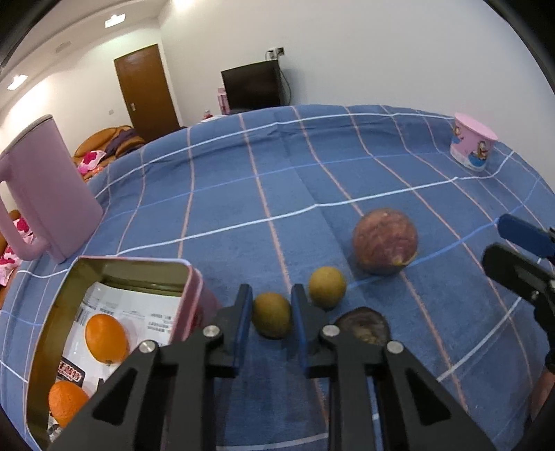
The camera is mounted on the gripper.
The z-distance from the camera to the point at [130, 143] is 2.313 m.
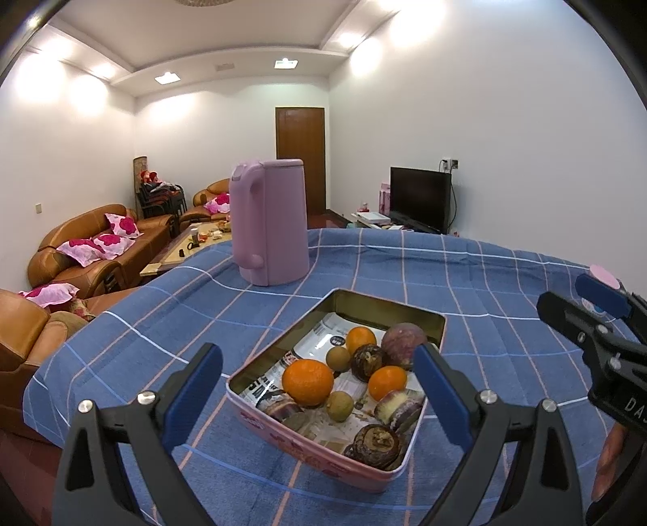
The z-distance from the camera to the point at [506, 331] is 0.282 m.
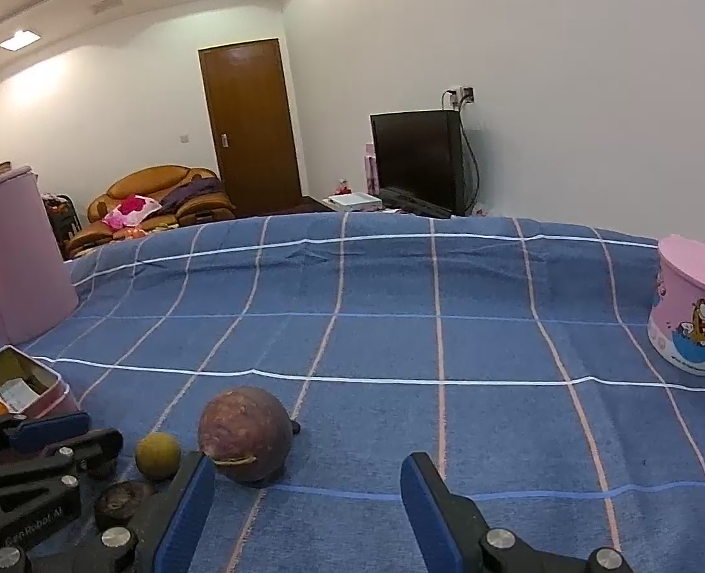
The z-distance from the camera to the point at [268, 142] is 4.174 m.
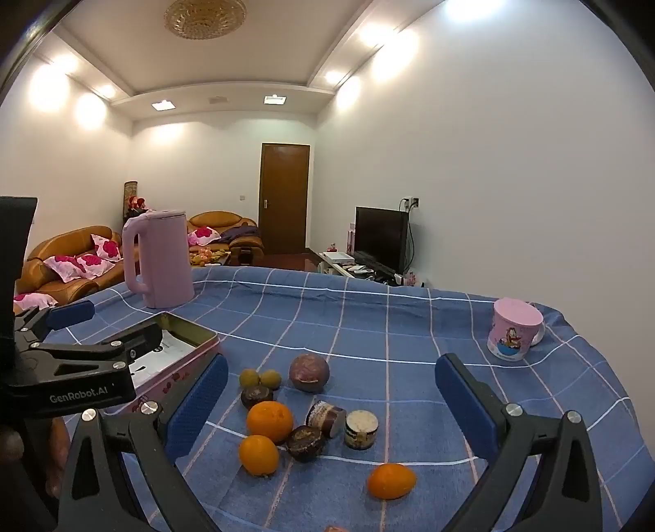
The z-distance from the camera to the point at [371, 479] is 0.157 m.
